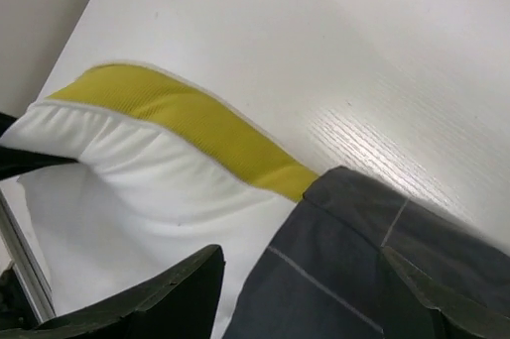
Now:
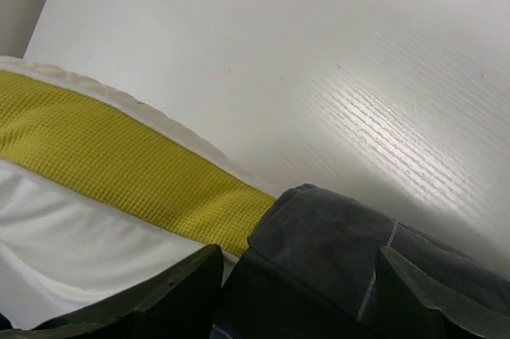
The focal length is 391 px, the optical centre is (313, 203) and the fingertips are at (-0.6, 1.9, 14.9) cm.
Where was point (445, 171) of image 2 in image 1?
[443, 199]
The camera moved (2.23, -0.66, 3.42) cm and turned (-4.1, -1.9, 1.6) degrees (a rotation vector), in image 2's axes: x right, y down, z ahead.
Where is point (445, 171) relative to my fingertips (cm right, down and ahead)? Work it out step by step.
Match in image 1: (443, 199)
Lens distortion: small
With the camera's turn undone = (443, 199) rotated by (4.1, 1.9, -1.6) degrees = (458, 167)
Parallax in x = 458 - 445 = 13 px
Pixels from centre = 458 - 313 = 145 px
Depth = (focal length * move right - pixels from centre * move ahead) / parallax = (391 * 2.23 - 145 * 3.42) / 13 = (871.93 - 495.9) / 13 = 376.03 / 13 = 28.9 cm
Right of the camera = (x - centre x) * depth / focal length = (445 - 313) * 28.9 / 391 = 9.8 cm
Down from the camera = (y - centre y) * depth / focal length = (171 - 203) * 28.9 / 391 = -2.4 cm
Offset = (right, down, depth) - fingertips = (9.8, -2.4, 28.9) - (-0.6, 1.9, 14.9) = (10.4, -4.3, 14.0) cm
Between the fingers? no
